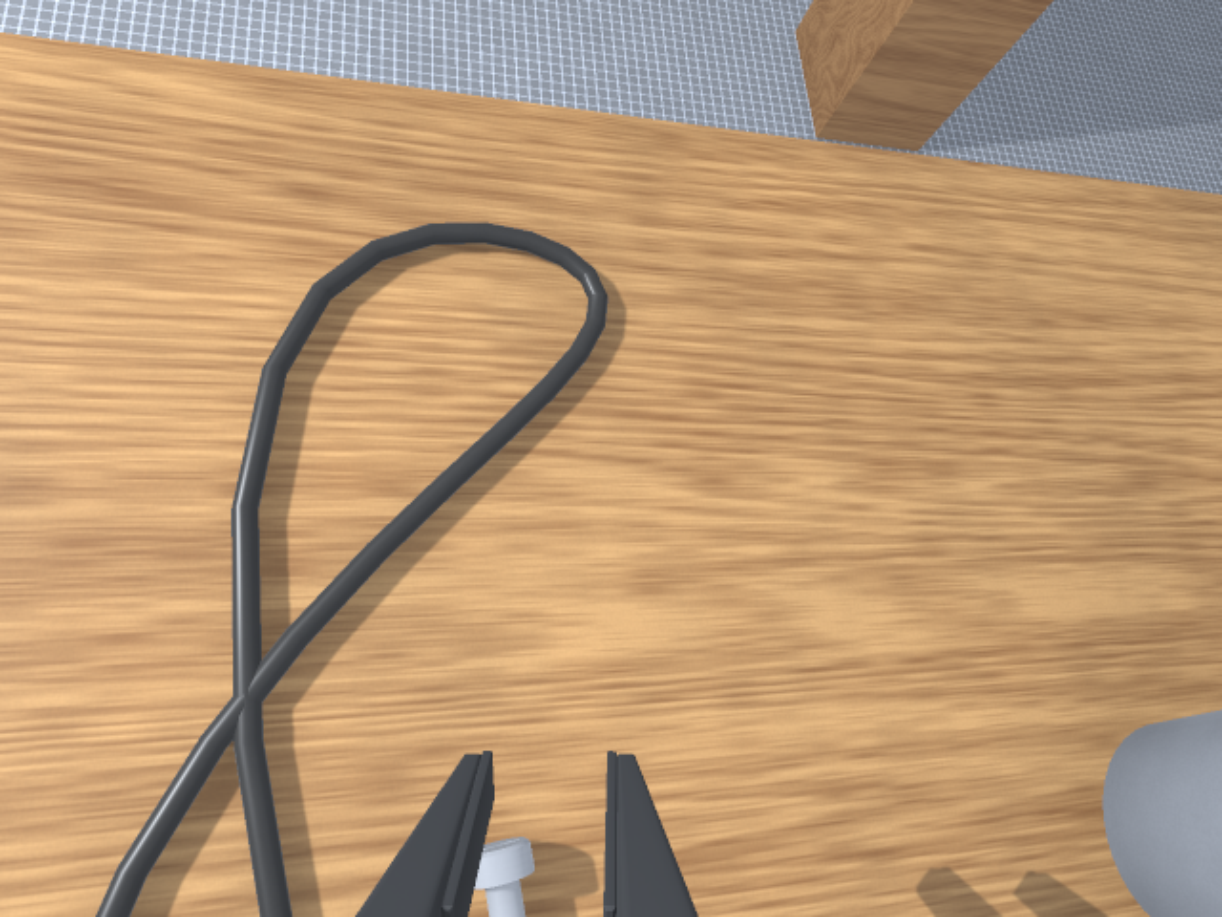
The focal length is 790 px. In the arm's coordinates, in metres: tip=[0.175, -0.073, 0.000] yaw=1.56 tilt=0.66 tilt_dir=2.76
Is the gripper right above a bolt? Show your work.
Bolt: at (505, 875)
Where the gripper would land if lowered straight down: (482, 761)
Error right in the image ≈ 0.005 m
Error up in the image ≈ -0.023 m
Image right, in the arm's axes = (cos(yaw), sin(yaw)) = (cos(1.56), sin(1.56)) = (0.011, 1.000)
Image up, in the arm's axes = (-sin(yaw), cos(yaw)) = (-1.000, 0.011)
Move = error right · image right + error up · image up = 0.005 · (0.011, 1.000) + (-0.023) · (-1.000, 0.011) = (0.023, 0.005) m
Target = tip + move = (0.175, -0.073) + (0.023, 0.005) = (0.198, -0.068) m
Distance to move = √(0.023² + 0.005²) = 0.024 m
Lined up (within 0.02 m)? 0.024 ≥ 0.02, so no
